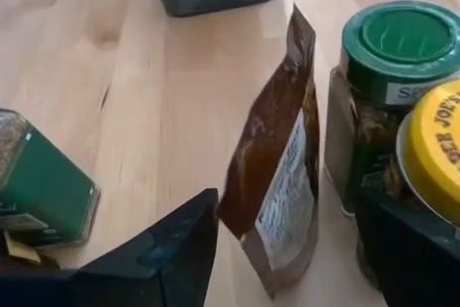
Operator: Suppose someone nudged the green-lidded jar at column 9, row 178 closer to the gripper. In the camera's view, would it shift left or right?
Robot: Right.
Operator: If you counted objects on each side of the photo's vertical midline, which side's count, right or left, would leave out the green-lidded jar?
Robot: Right.
